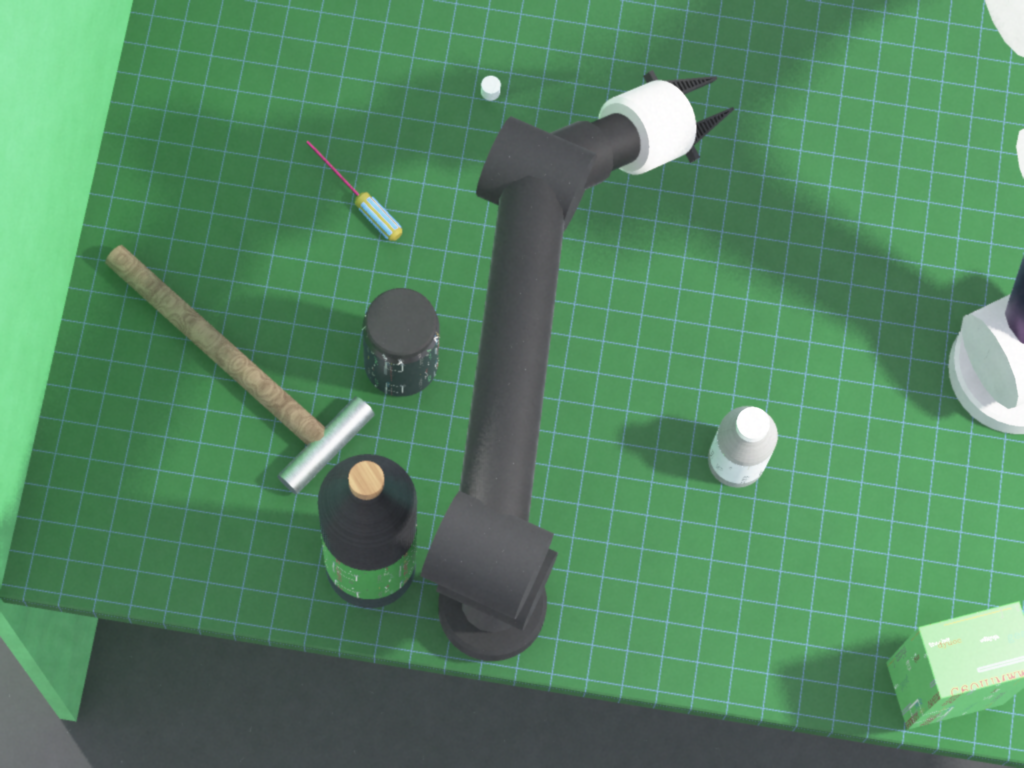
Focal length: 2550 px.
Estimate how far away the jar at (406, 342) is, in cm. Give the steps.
Actual size ≈ 7.1 cm
Endpoints: (363, 342), (438, 342)
Apparent size = 438 − 363 = 75 px
Depth = focal length × actual size / apparent size = 2550 × 7.1 / 75 = 241.4 cm
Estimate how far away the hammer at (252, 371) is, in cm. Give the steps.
Actual size ≈ 24.7 cm
Endpoints: (163, 282), (335, 454)
Apparent size = √((335 − 163)² + (454 − 282)²) = 243 px
Depth = focal length × actual size / apparent size = 2550 × 24.7 / 243 = 259.2 cm
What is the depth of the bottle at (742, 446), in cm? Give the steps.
Actual size ≈ 5.6 cm
Endpoints: (715, 435), (769, 458)
Apparent size = √((769 − 715)² + (458 − 435)²) = 59 px
Depth = focal length × actual size / apparent size = 2550 × 5.6 / 59 = 242.0 cm
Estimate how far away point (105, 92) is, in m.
2.57
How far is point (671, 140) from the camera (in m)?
2.39
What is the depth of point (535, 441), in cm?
216.4
